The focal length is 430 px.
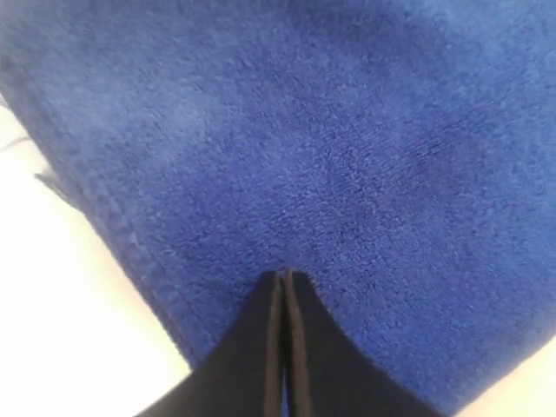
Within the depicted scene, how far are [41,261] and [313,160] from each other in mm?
86

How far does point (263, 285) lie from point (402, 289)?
0.158 feet

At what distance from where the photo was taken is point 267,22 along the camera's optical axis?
126 mm

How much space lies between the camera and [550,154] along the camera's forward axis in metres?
0.151

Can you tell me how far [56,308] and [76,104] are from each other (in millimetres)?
63

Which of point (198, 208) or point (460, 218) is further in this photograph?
point (460, 218)

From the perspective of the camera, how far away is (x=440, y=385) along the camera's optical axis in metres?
0.128

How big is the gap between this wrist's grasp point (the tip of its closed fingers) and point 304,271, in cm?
1.1

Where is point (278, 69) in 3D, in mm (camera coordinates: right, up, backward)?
(1, 35, -126)

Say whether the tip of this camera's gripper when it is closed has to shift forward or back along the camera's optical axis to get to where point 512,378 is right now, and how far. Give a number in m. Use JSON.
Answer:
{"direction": "forward", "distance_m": 0.043}

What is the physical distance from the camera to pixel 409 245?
132 millimetres

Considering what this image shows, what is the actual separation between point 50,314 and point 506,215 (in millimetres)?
147

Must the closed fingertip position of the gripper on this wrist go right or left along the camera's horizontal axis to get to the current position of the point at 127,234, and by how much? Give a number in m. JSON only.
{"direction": "left", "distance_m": 0.039}

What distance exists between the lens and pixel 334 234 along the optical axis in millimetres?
125

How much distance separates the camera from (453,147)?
0.141 metres

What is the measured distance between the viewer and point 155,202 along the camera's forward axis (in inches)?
4.36

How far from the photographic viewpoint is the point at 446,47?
14.3 centimetres

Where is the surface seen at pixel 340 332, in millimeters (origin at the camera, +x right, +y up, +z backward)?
(13, -28, -85)

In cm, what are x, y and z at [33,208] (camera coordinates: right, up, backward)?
(-7.1, -0.6, -12.6)

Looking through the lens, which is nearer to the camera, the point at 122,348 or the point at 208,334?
the point at 208,334

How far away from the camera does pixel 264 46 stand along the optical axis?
0.411ft

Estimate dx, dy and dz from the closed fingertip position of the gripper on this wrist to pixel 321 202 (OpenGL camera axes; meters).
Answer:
(0.011, 0.028, -0.005)

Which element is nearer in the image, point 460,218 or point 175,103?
point 175,103

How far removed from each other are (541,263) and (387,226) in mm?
59

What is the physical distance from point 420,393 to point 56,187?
0.400 ft
